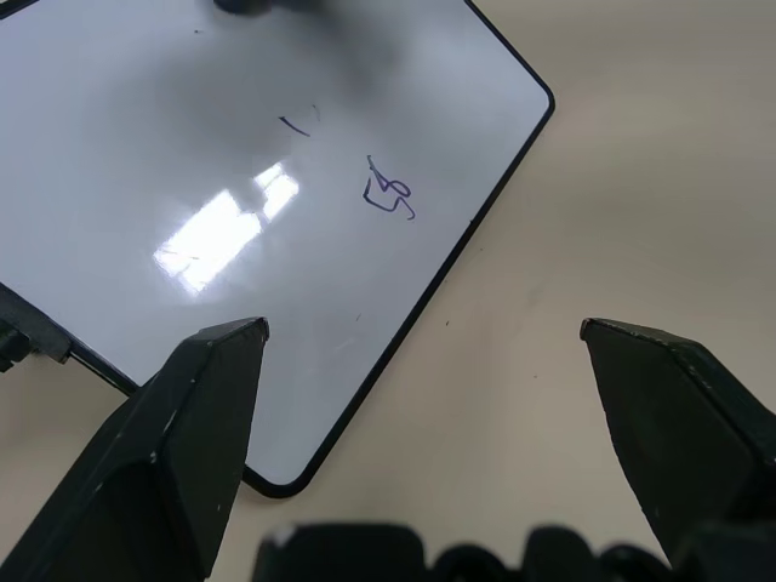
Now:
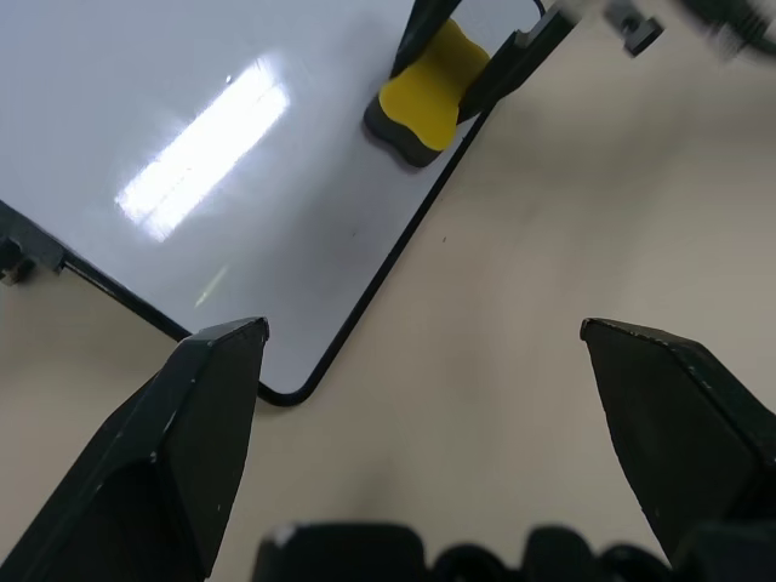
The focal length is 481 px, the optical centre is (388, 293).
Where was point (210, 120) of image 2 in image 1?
[218, 210]
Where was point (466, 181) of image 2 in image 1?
[470, 262]
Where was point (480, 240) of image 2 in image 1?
[484, 323]
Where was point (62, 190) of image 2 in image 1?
[72, 281]
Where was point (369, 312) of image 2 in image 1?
[369, 396]
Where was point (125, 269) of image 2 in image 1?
[127, 358]
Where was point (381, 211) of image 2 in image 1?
[384, 294]
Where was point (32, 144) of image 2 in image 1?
[47, 238]
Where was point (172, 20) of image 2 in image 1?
[188, 116]
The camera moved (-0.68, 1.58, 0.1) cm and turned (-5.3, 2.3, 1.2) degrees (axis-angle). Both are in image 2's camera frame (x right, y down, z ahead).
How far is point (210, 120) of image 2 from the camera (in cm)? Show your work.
In image 1: (218, 210)
Lens distortion: small
With the camera's turn undone = (218, 210) rotated by (5.3, -2.3, -1.2) degrees = (190, 166)
Shift in y = 166 − 120 = 46 px
Pixels from centre = 166 − 293 = -127 px
Depth = (focal length × move down − pixels from centre × move ahead) ÷ shift = (481 × 1.58 − (-127) × 0.1) ÷ 46 = (759.98 − (-12.7)) ÷ 46 = 772.68 ÷ 46 = 16.8 cm
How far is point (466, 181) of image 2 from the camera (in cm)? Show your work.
In image 1: (470, 262)
Lens distortion: small
With the camera's turn undone = (470, 262) rotated by (5.3, -2.3, -1.2) degrees = (450, 216)
Shift in y = 216 − 181 = 35 px
Pixels from centre = 216 − 293 = -77 px
Depth = (focal length × move down − pixels from centre × move ahead) ÷ shift = (481 × 1.58 − (-77) × 0.1) ÷ 35 = (759.98 − (-7.7)) ÷ 35 = 767.68 ÷ 35 = 21.9 cm
